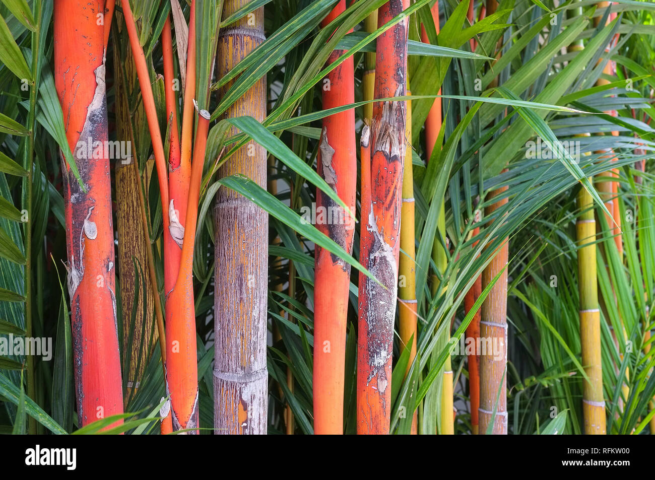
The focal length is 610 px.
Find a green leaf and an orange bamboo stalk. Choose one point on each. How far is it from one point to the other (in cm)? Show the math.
Green leaf: at (285, 156), depth ≈ 69.6 cm
Orange bamboo stalk: at (185, 303), depth ≈ 82.1 cm
Gap across the image ≈ 23.3 cm
Depth gap = 82.1 − 69.6 = 12.5 cm
Straight-line distance = √(gap across the image² + depth gap²) = √(23.3² + 12.5²) = 26.4 cm
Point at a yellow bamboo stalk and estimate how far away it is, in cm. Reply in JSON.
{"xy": [589, 316], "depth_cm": 128.2}
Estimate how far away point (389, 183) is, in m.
0.868
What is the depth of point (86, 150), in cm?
80.7
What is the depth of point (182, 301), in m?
0.818
